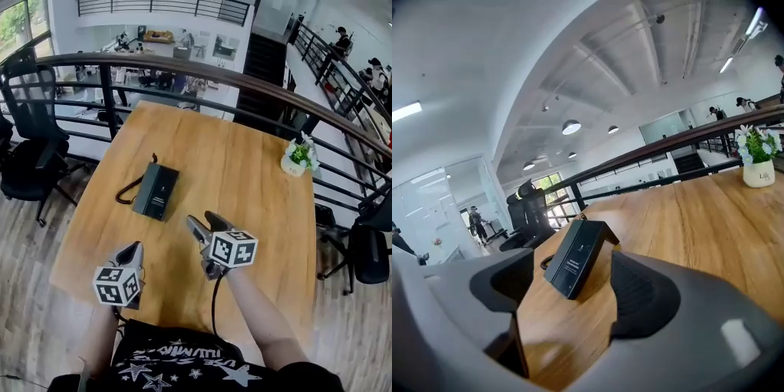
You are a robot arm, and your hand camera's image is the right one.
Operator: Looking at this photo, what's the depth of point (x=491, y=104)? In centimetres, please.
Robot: 135 centimetres
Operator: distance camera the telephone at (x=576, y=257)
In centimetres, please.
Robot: 26 centimetres
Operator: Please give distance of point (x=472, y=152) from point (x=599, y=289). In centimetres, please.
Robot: 325 centimetres
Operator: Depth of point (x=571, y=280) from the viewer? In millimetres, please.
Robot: 216 millimetres
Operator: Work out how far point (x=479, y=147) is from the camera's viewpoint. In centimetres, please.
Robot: 188 centimetres
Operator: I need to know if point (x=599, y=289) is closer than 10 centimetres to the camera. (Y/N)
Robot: N
